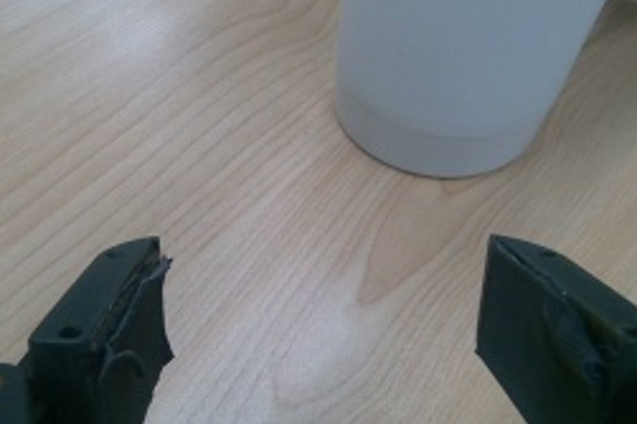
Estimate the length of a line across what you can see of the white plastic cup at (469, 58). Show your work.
True size ≈ 7.7 cm
Edge pixels: (338, 58), (574, 58)
Size in pixels = 574 - 338 = 236 px
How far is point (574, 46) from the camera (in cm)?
17.4
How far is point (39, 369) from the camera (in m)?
0.07
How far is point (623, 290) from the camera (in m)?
0.18
